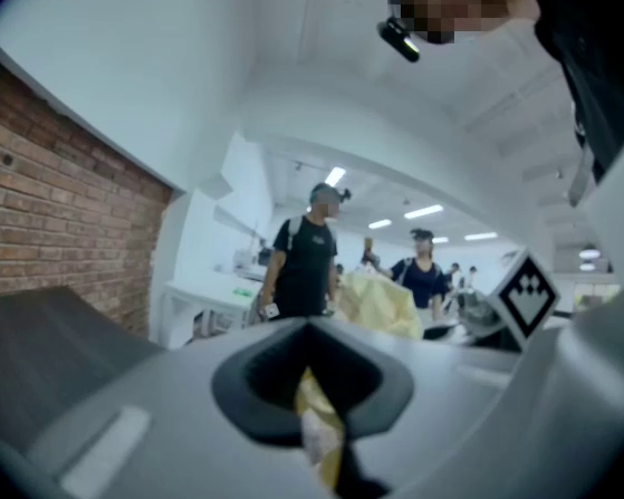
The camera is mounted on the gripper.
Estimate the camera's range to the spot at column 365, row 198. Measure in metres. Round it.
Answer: 4.18 metres.
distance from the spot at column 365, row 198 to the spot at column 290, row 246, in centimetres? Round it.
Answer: 376 centimetres.
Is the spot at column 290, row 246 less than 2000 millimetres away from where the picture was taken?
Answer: Yes.
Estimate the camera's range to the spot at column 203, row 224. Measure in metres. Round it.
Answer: 1.29 metres.
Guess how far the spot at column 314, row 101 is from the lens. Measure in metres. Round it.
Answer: 1.28 metres.
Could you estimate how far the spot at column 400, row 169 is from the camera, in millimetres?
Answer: 1443 millimetres.
